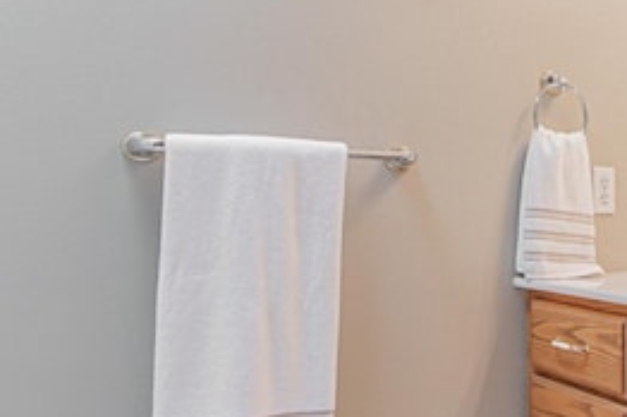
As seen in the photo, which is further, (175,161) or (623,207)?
(623,207)

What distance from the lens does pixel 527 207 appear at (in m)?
1.32

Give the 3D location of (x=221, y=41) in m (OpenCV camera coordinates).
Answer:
(-0.15, -0.31, 1.22)

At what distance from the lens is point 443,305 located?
134 centimetres

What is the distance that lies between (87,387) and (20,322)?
148mm

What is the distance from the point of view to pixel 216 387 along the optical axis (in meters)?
1.13

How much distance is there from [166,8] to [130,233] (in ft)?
1.31

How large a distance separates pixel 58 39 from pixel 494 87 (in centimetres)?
83

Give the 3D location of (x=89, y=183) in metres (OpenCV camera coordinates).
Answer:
(-0.35, -0.05, 1.18)

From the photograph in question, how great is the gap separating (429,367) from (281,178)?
0.51m

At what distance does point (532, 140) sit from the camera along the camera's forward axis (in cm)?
135

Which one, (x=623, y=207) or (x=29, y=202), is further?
(x=623, y=207)

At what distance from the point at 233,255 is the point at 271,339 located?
0.16m

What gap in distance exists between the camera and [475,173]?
1.35 metres

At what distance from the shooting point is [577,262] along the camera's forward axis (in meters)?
1.32

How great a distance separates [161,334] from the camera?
3.70ft

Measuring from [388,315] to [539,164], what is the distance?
46 cm

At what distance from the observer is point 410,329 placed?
51.9 inches

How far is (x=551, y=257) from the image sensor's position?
4.27 feet

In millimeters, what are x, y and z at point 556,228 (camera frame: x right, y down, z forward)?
(530, 46, 1301)
